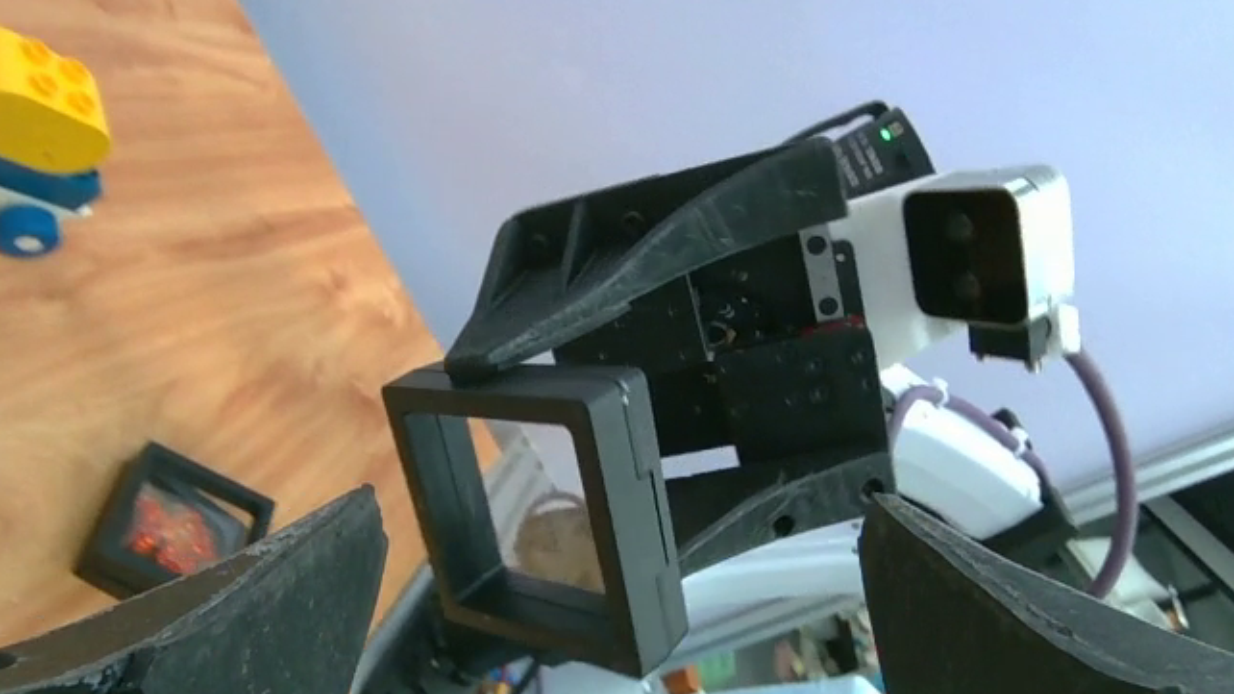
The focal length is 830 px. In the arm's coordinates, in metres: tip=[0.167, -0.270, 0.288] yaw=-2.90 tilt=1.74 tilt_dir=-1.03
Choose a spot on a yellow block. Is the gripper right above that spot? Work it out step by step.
Yellow block: at (22, 106)
Where the gripper would land: left of the picture
Gap right in the picture ≈ -0.143 m (measured parallel to the ground, though from here the point appears right of the landing spot)
Gap up in the picture ≈ 0.224 m
Picture right, in the arm's axes = (cos(yaw), sin(yaw)) = (cos(-2.90), sin(-2.90)) = (-0.971, -0.239)
Picture up, in the arm's axes = (-sin(yaw), cos(yaw)) = (0.239, -0.971)
Move = gap right × picture right + gap up × picture up = -0.143 × (-0.971, -0.239) + 0.224 × (0.239, -0.971) = (0.192, -0.183) m
New position = tip + move = (0.167, -0.270) + (0.192, -0.183) = (0.359, -0.453) m
Distance to move = √(0.192² + (-0.183)²) = 0.265 m
Lined up (within 0.02 m)? 0.265 ≥ 0.02, so no
